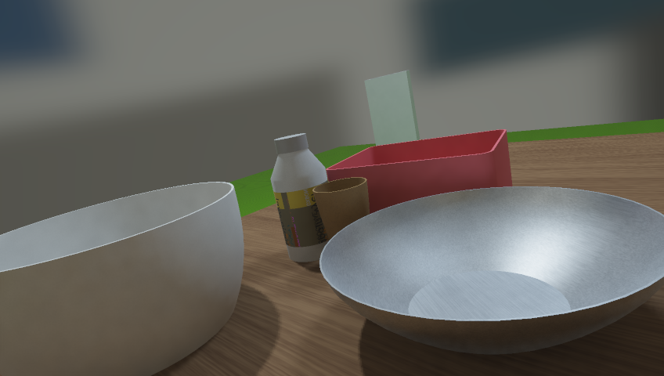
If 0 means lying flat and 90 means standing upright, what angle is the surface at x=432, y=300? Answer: ~0 degrees
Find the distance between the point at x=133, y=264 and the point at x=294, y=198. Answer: ~6.4 inches
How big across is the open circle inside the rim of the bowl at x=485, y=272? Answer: ~7.1 inches
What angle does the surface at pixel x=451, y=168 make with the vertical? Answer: ~0 degrees
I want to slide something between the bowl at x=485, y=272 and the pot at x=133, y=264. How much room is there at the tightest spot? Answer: ~2.6 inches
